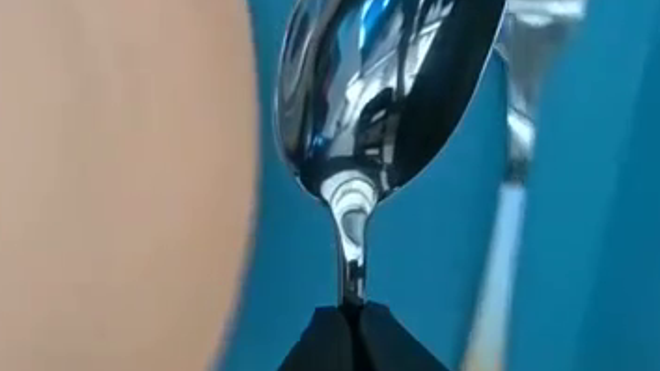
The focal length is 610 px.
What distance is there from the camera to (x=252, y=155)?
0.507ft

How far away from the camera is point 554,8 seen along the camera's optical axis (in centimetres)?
15.4

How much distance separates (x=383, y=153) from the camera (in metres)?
0.107

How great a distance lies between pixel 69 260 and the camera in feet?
0.506

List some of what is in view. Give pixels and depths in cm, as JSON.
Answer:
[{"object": "fork", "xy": [522, 101], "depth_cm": 15.7}, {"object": "spoon", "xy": [392, 32], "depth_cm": 10.5}]

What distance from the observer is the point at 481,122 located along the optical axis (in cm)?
15.7

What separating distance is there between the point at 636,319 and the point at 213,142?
11.6 centimetres

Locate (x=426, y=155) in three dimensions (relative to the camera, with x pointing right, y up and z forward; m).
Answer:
(0.017, 0.005, 0.109)

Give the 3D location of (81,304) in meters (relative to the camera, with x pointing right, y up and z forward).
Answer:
(-0.067, -0.032, 0.156)

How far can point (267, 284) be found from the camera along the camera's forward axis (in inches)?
6.23

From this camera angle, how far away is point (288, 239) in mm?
157

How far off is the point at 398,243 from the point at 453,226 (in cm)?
1.5

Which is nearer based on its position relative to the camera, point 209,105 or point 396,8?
point 396,8

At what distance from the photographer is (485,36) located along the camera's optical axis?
0.358 ft

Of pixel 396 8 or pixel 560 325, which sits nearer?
pixel 396 8

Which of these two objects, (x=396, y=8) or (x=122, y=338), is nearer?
(x=396, y=8)

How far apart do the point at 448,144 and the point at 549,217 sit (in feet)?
0.106
